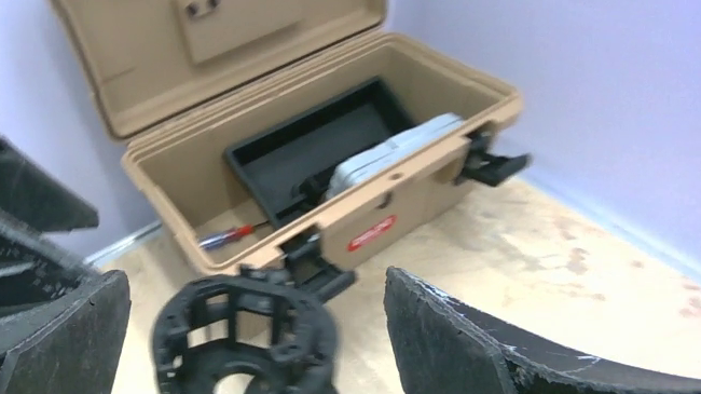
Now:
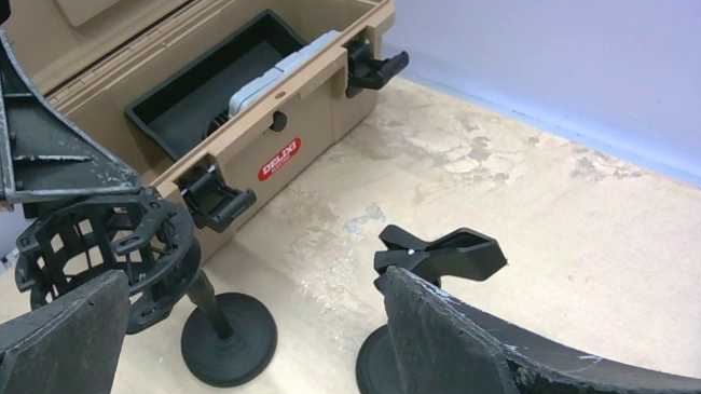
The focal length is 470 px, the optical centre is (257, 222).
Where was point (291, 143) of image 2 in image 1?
[387, 219]
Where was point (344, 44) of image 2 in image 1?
[465, 135]
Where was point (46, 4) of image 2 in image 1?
[174, 38]
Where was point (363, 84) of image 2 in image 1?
[476, 177]
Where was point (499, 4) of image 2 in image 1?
[629, 120]
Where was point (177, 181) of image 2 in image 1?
[278, 247]
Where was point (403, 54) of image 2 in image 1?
[526, 156]
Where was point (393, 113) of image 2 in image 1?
[486, 203]
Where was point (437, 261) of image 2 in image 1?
out of view
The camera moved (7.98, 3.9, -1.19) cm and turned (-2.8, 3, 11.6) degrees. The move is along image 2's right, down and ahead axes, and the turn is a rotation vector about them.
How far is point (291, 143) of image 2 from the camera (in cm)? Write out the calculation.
Same point in image 1: (387, 219)
Lens distortion: small
With the camera's turn undone = (387, 219) rotated by (2.8, -3, -11.6) degrees = (356, 173)
Shift in x = 356 - 291 = 65 px
Pixels from centre = 356 - 257 = 99 px
Depth = (focal length * move right - pixels from centre * move ahead) / shift = (470 * 7.98 - 99 * (-1.19)) / 65 = (3750.6 - (-117.81)) / 65 = 3868.41 / 65 = 59.5 cm
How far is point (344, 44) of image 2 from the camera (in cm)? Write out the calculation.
Same point in image 1: (465, 135)
Lens distortion: small
With the camera's turn undone = (465, 135) rotated by (2.8, -3, -11.6) degrees = (415, 76)
Shift in x = 415 - 344 = 71 px
Pixels from centre = 415 - 257 = 158 px
Depth = (focal length * move right - pixels from centre * move ahead) / shift = (470 * 7.98 - 158 * (-1.19)) / 71 = (3750.6 - (-188.02)) / 71 = 3938.62 / 71 = 55.5 cm
